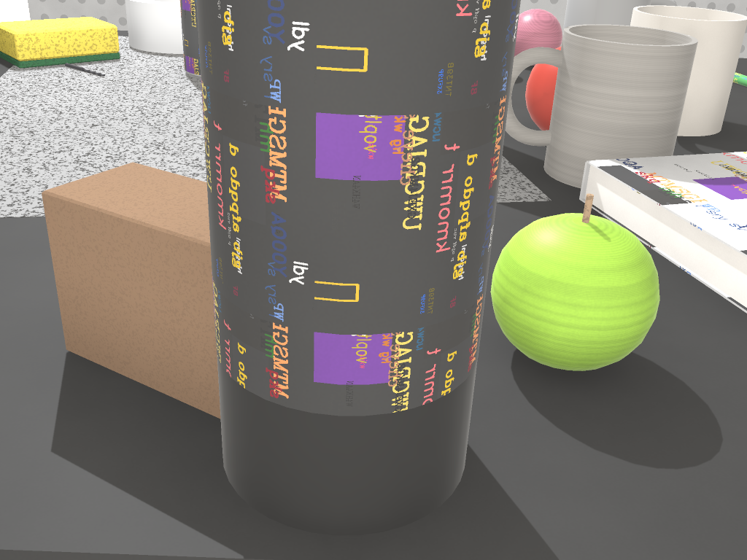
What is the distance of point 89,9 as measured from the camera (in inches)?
44.91

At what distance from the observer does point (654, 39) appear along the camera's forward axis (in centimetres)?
49.2

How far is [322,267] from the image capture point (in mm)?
176

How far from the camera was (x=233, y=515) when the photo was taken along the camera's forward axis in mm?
217

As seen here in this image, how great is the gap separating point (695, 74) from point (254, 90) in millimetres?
501

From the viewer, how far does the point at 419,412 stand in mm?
200

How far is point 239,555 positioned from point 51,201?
0.134 meters

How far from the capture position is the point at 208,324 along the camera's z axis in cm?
24.0

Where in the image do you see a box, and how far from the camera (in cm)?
[138, 278], 25.0 cm

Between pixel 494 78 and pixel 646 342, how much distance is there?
177 mm

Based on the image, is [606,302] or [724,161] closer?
[606,302]

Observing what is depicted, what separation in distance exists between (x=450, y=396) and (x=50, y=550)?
0.367ft

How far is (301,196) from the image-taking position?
0.557 feet

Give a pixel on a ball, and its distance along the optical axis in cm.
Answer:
[538,30], 78.5 cm

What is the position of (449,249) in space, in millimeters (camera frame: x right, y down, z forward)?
(18, -7, 182)

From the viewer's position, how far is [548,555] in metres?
0.209

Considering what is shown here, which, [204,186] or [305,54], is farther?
[204,186]

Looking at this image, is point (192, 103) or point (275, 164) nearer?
point (275, 164)

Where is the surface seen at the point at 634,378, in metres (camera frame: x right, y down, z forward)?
(0.097, 0.036, 0.288)
